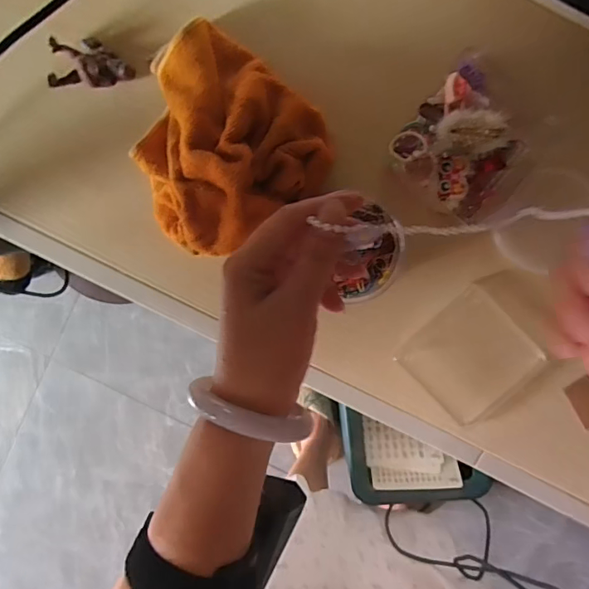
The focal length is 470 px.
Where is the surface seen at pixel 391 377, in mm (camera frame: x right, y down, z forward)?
(84, 72, 407)

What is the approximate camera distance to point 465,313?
395 millimetres

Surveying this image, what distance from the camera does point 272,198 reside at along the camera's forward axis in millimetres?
367

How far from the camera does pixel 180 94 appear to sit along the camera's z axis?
1.159ft

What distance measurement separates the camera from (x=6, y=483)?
1048 millimetres

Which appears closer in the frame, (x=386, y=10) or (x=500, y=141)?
(x=500, y=141)

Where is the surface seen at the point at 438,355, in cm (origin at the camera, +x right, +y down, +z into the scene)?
(12.4, 5.2, 40.3)

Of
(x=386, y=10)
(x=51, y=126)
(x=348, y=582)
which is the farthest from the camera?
(x=348, y=582)

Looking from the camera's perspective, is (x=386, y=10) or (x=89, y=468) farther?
(x=89, y=468)

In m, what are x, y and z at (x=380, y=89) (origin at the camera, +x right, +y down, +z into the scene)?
(0.085, -0.204, 0.466)

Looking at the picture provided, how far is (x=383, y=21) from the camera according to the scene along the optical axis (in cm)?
42.9

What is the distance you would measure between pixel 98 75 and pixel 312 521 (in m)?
0.59

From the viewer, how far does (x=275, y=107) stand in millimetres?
357

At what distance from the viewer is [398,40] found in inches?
17.22

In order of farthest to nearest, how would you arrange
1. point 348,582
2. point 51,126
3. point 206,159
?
1. point 348,582
2. point 51,126
3. point 206,159

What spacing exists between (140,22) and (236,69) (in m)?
0.09

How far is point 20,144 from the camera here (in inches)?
15.29

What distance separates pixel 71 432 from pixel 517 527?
39.83 inches

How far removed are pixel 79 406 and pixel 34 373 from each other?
11.7 cm

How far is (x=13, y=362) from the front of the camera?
1.00m

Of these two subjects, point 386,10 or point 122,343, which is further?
point 122,343

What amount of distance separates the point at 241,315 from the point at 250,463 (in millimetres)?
78

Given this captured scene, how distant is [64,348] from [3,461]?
293mm
